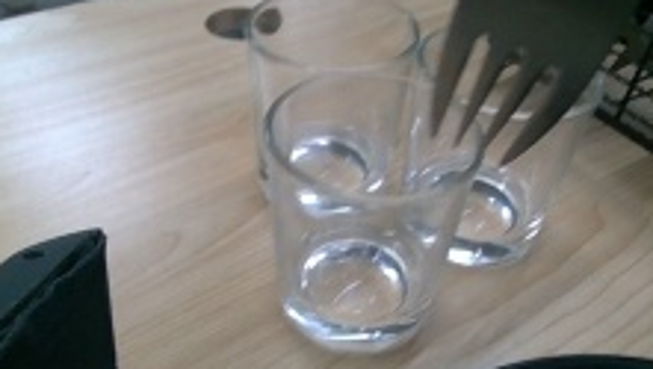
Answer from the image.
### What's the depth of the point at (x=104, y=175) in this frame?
319 millimeters

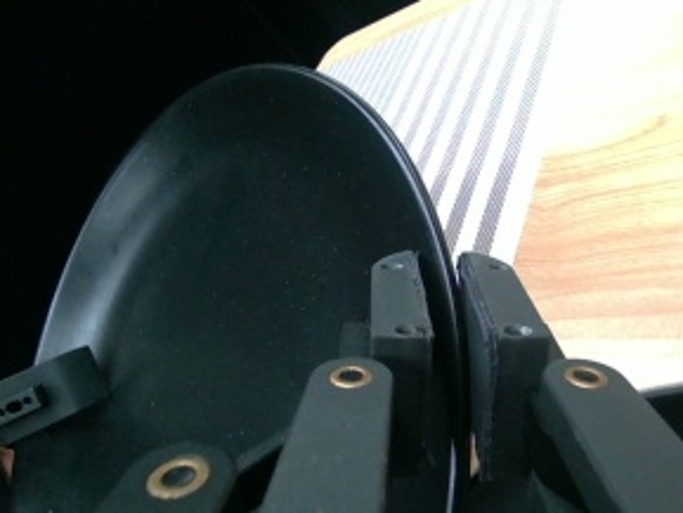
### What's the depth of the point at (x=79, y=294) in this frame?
233 millimeters

